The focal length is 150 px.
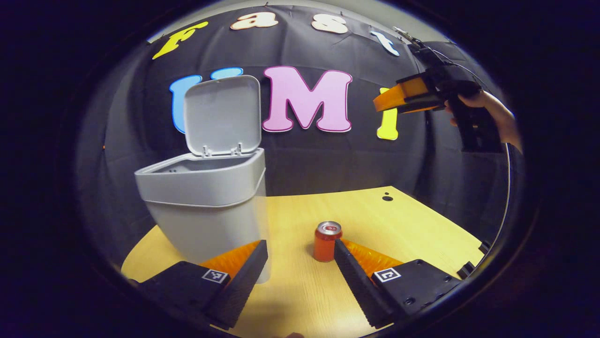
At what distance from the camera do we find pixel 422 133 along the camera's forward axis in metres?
0.649

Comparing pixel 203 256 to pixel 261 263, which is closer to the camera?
pixel 261 263

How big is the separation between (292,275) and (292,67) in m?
0.747

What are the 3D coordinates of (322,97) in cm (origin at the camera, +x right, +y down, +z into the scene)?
(8.7, -33.1, 50.8)

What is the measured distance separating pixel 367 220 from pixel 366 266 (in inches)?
18.45

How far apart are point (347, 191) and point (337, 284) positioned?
0.549 m

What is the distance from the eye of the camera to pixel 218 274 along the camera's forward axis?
6.2 centimetres

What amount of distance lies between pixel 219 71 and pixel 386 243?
2.927 ft

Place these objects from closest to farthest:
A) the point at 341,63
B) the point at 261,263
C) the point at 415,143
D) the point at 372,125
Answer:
the point at 261,263 → the point at 341,63 → the point at 372,125 → the point at 415,143

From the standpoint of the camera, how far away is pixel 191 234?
166 mm

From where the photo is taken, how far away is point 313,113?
0.533 meters

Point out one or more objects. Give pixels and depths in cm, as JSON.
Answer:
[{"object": "grey bin", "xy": [206, 206], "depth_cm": 14.7}, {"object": "red pop can", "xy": [326, 240], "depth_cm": 29.7}, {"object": "wooden table", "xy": [398, 220], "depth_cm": 45.9}]

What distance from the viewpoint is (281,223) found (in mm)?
493

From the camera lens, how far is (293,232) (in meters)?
0.445

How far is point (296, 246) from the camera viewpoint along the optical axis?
383mm

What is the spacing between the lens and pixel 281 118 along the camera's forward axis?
523 millimetres

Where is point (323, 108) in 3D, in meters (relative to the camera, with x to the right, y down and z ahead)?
(0.091, -0.284, 0.531)

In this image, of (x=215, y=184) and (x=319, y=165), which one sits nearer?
(x=215, y=184)
